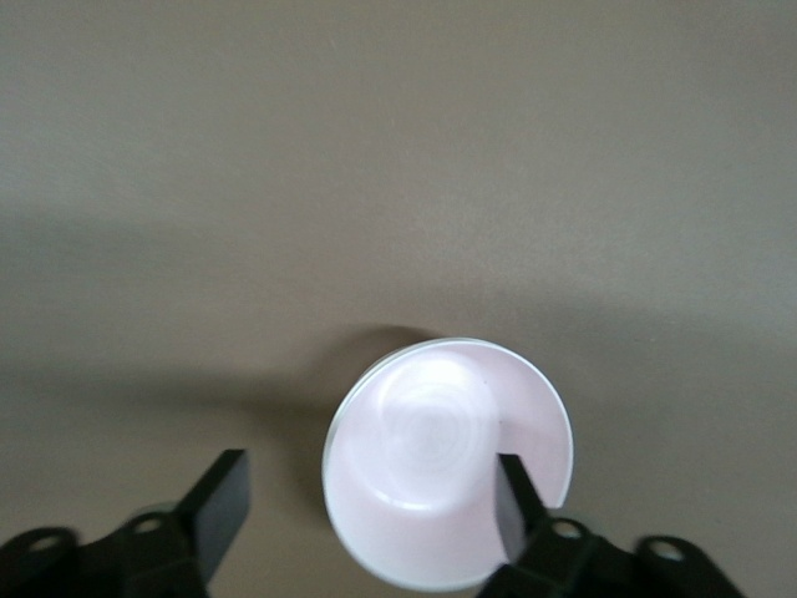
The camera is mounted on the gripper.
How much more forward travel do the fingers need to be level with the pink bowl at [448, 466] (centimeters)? Estimated 9.4 centimeters.
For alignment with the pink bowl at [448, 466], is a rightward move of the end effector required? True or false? True
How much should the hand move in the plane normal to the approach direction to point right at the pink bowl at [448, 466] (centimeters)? Move the gripper 3.5 centimeters to the right and 3.4 centimeters down.
